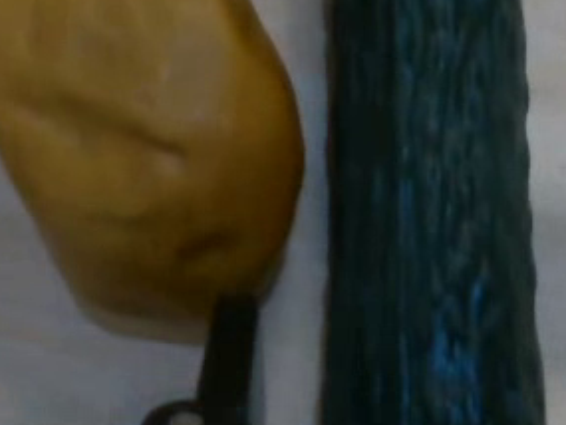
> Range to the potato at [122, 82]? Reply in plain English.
From the lens, the potato at [122, 82] is about 19.4 cm away.
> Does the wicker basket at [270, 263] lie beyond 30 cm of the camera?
I'd need a view that shows the wicker basket, and this one doesn't.
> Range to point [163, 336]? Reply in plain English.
Point [163, 336] lies at roughly 23.6 cm from the camera.
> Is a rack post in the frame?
No
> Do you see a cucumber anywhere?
Yes
